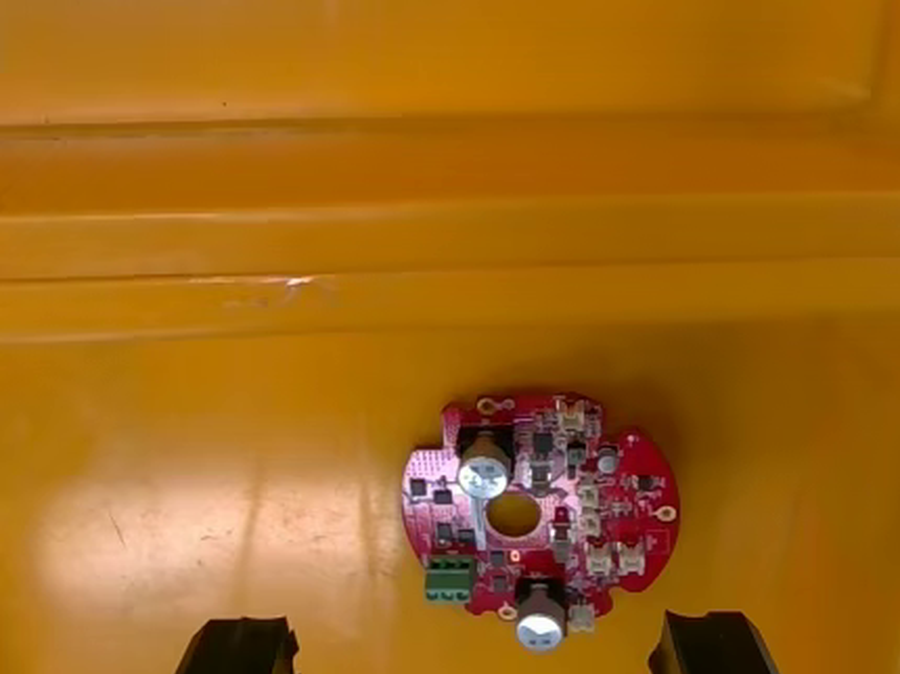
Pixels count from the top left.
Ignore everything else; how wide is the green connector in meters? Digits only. 0.016
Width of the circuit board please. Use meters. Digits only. 0.090
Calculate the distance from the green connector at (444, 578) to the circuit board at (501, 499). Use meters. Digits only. 0.032
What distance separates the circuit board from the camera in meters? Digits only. 0.272
